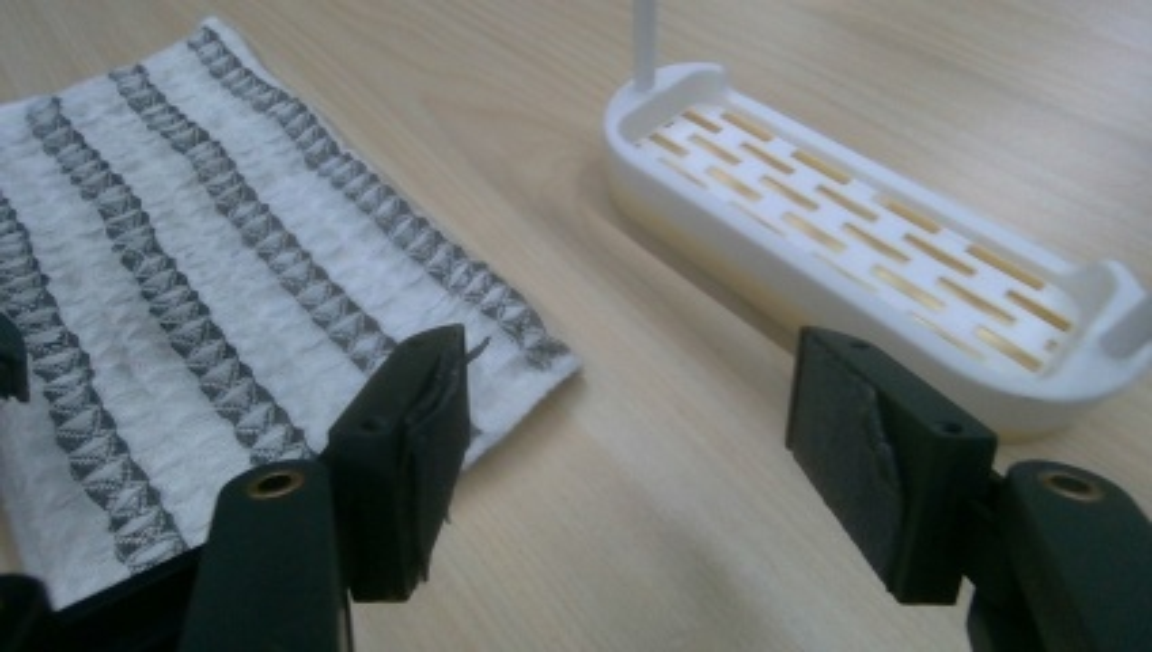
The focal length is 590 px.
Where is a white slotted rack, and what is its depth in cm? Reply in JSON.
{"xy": [870, 256], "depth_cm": 17.5}
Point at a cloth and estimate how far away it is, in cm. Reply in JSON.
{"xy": [205, 286], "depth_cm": 19.0}
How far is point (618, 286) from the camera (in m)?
0.186
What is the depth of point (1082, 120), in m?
0.219
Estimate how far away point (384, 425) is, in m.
0.070
